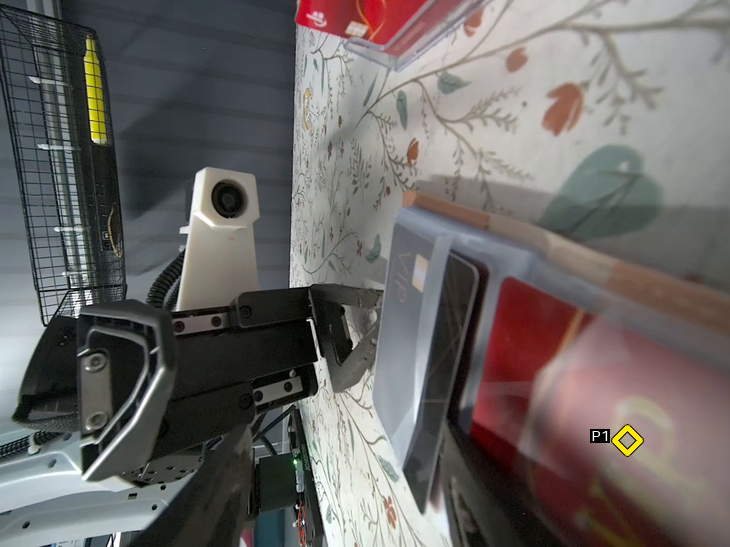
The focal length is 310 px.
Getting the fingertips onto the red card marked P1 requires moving 0.05 m right, 0.04 m up and 0.03 m back.
